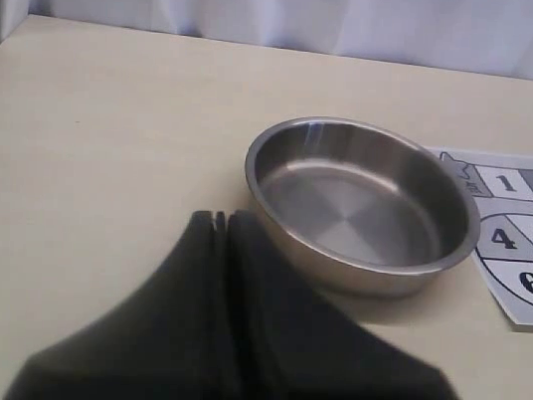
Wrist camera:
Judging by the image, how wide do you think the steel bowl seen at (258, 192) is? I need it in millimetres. My estimate is 167 millimetres.
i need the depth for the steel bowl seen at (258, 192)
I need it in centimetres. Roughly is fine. I'd estimate 35 centimetres.
